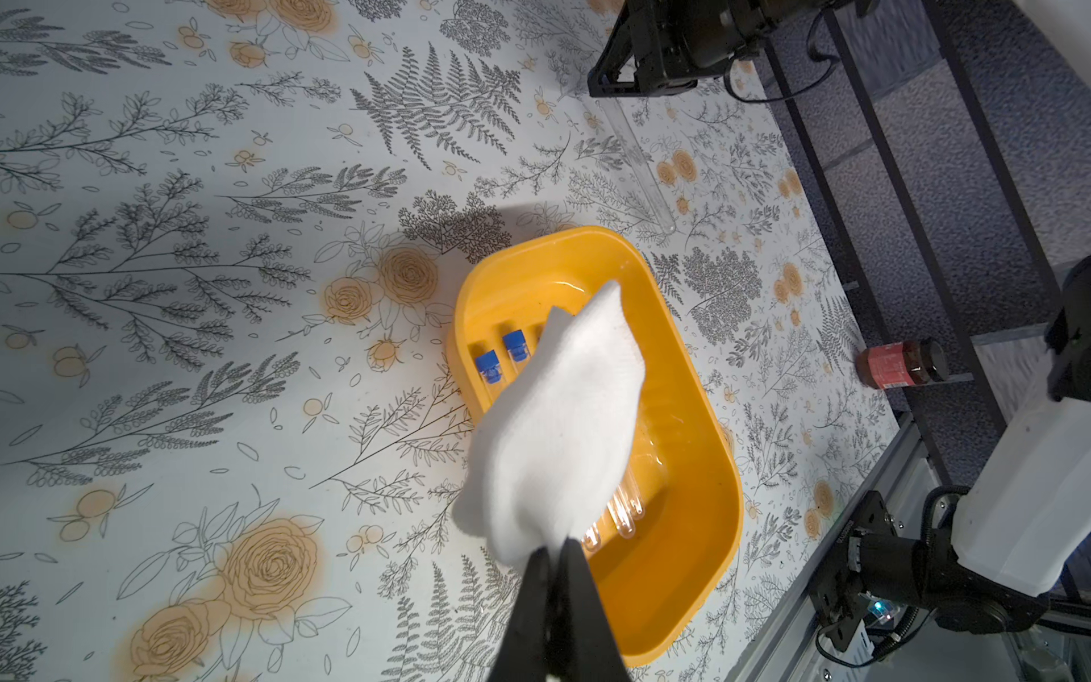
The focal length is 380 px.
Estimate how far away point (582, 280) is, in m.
0.324
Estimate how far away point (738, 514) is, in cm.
28.1
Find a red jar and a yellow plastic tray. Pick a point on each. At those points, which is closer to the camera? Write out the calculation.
Red jar: at (911, 363), depth ≈ 50.5 cm
Yellow plastic tray: at (657, 574), depth ≈ 27.7 cm
Comparison: 27.7 < 50.5
Answer: yellow plastic tray
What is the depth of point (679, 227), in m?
0.428
